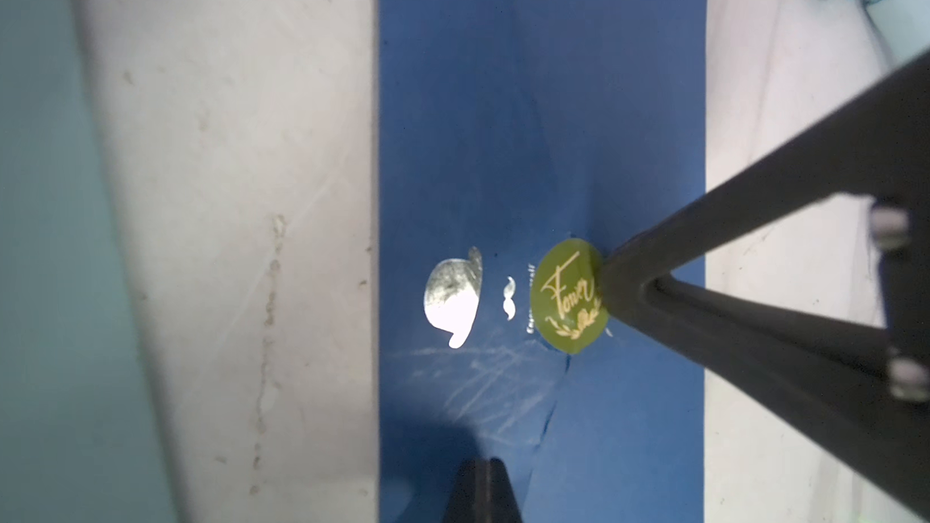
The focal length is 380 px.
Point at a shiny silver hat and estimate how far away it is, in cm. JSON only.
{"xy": [453, 303], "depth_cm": 9.7}
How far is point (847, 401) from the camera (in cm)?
6.6
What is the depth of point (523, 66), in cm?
10.4
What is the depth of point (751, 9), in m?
0.143
